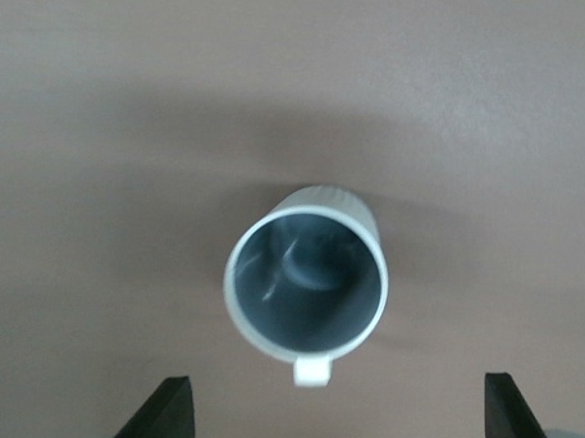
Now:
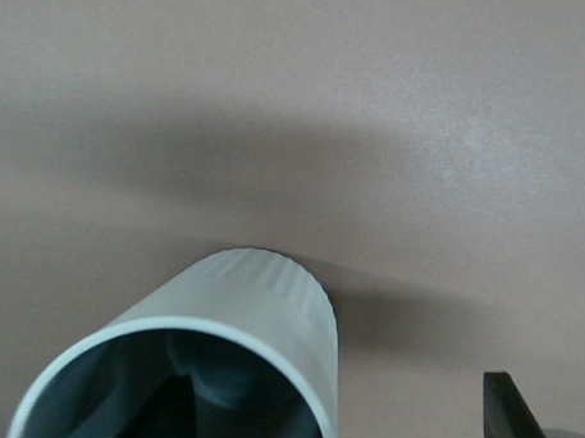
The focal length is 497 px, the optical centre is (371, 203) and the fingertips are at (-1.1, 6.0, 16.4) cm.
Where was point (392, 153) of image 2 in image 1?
[408, 121]
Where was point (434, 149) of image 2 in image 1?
[435, 117]
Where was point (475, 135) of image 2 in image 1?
[461, 107]
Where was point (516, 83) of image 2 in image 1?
[486, 73]
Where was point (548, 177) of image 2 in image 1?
[510, 132]
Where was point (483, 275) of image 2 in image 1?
[472, 197]
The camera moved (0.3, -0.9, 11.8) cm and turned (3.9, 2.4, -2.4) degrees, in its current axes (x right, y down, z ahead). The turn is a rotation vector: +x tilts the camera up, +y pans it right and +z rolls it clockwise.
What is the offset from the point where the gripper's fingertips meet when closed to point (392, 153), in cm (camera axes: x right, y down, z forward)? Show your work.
In image 1: (408, 121)
Lens distortion: small
With the camera's turn undone = (408, 121) rotated by (-3.9, -2.4, 2.4) degrees = (390, 157)
Shift in y = 157 - 153 = 4 px, too small to triangulate
Depth ≈ 20.0 cm
Right of the camera = (x - centre x) * depth / focal length = (392 - 371) * 20.0 / 497 = 0.8 cm
Down from the camera = (y - centre y) * depth / focal length = (153 - 203) * 20.0 / 497 = -2.0 cm
From the fingertips = (right, down, depth) - fingertips = (0.8, -2.0, 20.0) - (-1.1, 6.0, 16.4) = (1.9, -8.0, 3.6) cm
Between the fingers? no
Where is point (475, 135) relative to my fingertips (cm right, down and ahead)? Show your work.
In image 1: (461, 107)
Lens distortion: small
With the camera's turn undone = (461, 107) rotated by (-3.9, -2.4, 2.4) degrees = (442, 146)
Shift in x = 442 - 475 = -33 px
Pixels from centre = 442 - 371 = 71 px
Depth = (focal length * move right - pixels from centre * move ahead) / shift = (497 * 0.3 - 71 * 11.8) / (-33) = (149.1 - 837.8) / (-33) = -688.7 / (-33) = 20.9 cm
Right of the camera = (x - centre x) * depth / focal length = (475 - 371) * 20.9 / 497 = 4.4 cm
Down from the camera = (y - centre y) * depth / focal length = (135 - 203) * 20.9 / 497 = -2.9 cm
From the fingertips = (right, down, depth) - fingertips = (4.4, -2.9, 20.9) - (-1.1, 6.0, 16.4) = (5.5, -8.9, 4.5) cm
Between the fingers? no
